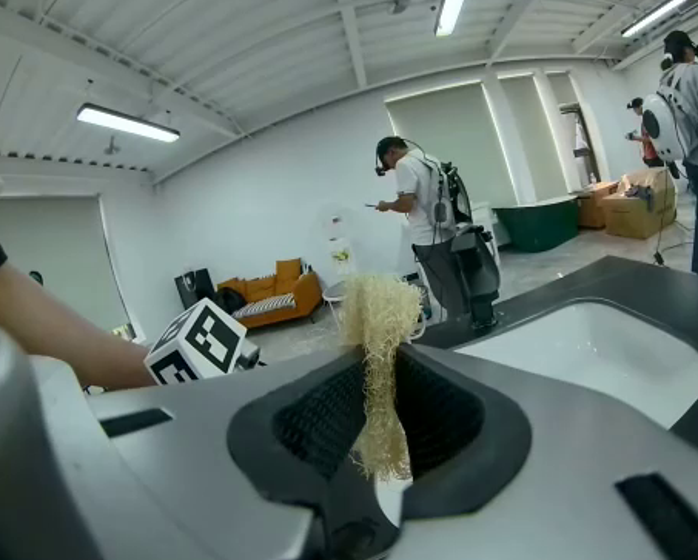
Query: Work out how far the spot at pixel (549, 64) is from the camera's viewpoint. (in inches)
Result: 69.8 inches
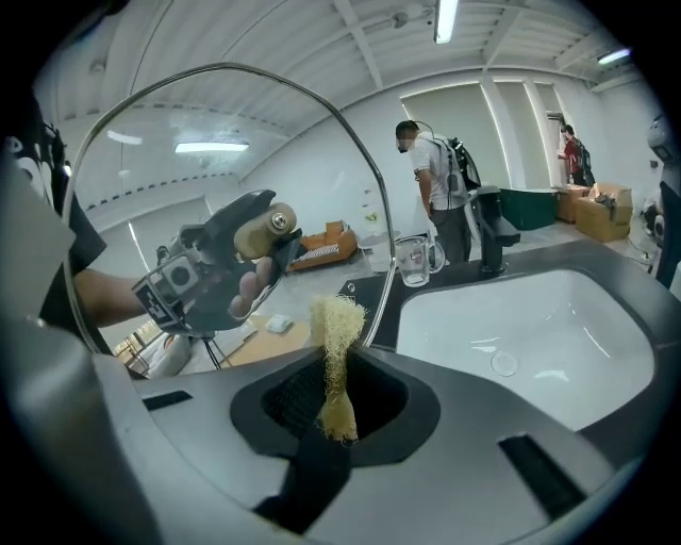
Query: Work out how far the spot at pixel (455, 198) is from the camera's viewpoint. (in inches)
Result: 39.3 inches
